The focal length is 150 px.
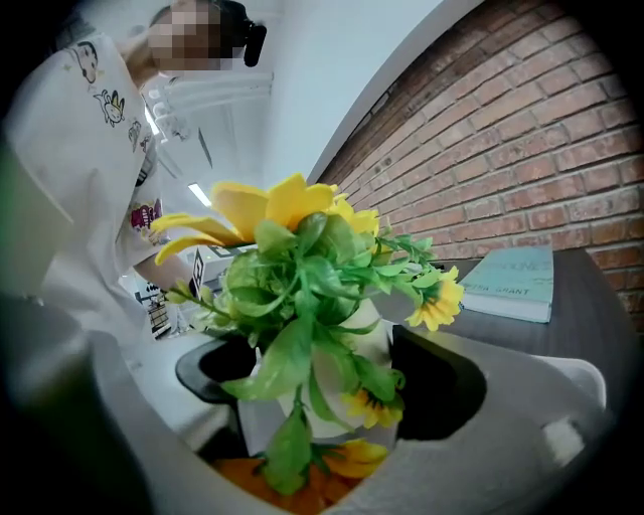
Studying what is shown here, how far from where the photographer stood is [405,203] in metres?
0.544

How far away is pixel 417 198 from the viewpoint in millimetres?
491

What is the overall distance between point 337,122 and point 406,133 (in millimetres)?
293

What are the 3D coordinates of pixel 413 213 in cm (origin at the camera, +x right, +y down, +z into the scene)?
(34.9, -15.4, 52.7)

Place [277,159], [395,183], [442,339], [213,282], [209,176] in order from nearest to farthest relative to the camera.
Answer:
[442,339]
[213,282]
[395,183]
[277,159]
[209,176]

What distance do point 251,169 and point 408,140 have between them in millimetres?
3410

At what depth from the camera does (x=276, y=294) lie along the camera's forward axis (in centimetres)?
8.5

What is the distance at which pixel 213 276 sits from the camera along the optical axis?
179 millimetres

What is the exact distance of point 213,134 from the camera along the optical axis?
169.3 cm

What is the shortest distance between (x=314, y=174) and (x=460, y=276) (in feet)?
3.112

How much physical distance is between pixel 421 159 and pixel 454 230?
0.267 m

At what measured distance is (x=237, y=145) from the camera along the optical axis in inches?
83.22

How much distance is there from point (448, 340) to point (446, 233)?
516mm

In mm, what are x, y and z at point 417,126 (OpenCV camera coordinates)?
(324, -438, 380)

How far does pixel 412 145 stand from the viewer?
1.409 feet

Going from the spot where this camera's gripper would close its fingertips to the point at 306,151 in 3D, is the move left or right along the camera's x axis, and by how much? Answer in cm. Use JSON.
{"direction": "left", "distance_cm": 9.6}

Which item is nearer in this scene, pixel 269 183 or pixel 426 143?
pixel 426 143

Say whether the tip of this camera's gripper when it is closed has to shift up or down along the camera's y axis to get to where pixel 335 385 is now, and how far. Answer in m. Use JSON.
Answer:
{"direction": "down", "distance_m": 0.029}

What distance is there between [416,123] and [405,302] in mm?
580

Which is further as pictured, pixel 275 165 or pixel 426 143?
pixel 275 165

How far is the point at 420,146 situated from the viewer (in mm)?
405

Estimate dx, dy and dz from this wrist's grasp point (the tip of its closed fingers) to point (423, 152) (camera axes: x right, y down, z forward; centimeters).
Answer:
(34.9, -39.8, 29.9)

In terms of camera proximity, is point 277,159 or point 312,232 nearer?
point 312,232

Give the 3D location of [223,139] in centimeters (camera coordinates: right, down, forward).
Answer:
(-160.9, -187.0, 187.8)

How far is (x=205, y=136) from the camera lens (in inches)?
65.14

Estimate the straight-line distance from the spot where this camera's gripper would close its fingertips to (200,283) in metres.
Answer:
0.172

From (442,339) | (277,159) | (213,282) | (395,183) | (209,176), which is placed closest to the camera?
(442,339)
